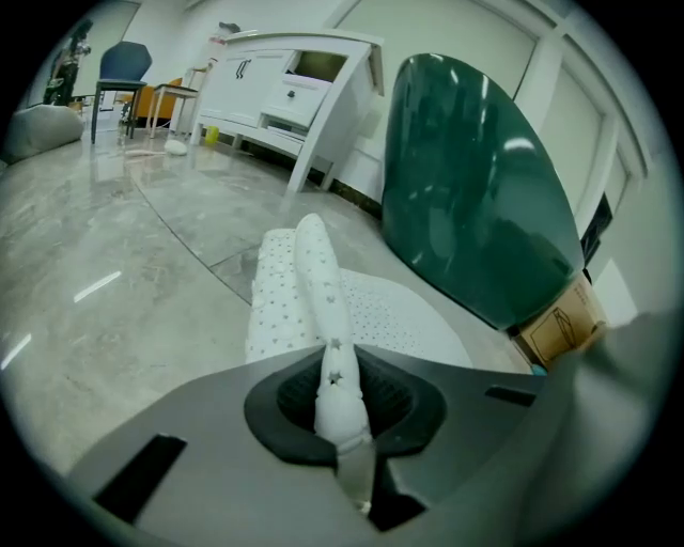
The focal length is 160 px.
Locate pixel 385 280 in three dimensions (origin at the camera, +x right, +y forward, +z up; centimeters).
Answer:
(11.4, 39.0, -3.0)

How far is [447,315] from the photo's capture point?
1.393ft

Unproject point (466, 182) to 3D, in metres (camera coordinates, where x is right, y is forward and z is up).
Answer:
(0.346, 0.339, 0.235)

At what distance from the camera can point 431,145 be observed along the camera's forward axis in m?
0.347

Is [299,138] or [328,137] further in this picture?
[328,137]

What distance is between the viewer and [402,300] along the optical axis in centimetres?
35.2

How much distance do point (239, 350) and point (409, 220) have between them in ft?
1.816

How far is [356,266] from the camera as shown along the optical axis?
391mm

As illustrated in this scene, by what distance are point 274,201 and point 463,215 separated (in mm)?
584

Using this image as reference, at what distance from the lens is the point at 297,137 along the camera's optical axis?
1.904 feet

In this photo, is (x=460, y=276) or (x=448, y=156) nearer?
(x=448, y=156)

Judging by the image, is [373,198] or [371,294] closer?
[371,294]

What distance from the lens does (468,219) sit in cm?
38.6

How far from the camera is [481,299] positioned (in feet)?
1.595

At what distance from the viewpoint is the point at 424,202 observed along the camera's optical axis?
0.439 m

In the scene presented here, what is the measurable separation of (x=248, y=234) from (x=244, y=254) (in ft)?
0.236

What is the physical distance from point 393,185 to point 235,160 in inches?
34.62
